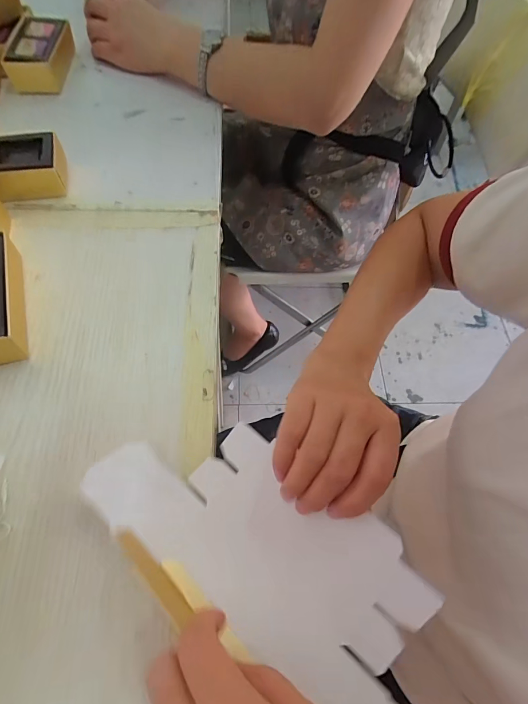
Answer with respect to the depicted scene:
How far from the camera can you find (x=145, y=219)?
1.244 feet

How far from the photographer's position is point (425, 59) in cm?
57.4

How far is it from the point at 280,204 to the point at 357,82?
0.266 meters

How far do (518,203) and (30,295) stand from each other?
38.4 centimetres

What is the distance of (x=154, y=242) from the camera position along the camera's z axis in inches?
14.56

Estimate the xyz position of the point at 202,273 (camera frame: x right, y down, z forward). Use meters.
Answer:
(-0.059, -0.069, 0.348)

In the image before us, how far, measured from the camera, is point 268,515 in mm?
219

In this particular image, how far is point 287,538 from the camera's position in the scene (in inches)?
8.34

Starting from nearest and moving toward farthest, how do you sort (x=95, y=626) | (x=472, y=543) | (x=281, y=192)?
(x=95, y=626)
(x=472, y=543)
(x=281, y=192)

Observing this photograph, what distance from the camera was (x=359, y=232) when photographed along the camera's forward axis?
2.317 feet

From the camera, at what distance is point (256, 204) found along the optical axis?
27.53 inches

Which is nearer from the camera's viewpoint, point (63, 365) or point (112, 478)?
point (112, 478)

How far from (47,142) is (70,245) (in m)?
0.112

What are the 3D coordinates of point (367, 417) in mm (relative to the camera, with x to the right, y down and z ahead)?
(59, 41, 208)

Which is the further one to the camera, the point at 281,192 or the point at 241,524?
the point at 281,192

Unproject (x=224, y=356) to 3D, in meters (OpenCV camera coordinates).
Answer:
(-0.121, 0.027, 1.064)

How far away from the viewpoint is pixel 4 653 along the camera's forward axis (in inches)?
7.28

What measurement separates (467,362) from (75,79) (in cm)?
117.9

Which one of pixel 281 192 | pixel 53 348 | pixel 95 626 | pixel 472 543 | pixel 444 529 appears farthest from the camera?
pixel 281 192

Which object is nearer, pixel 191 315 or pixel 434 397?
pixel 191 315

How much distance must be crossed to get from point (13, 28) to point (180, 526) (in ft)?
2.178

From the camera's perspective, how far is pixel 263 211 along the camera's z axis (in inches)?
27.17

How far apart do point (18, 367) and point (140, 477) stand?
0.142 m
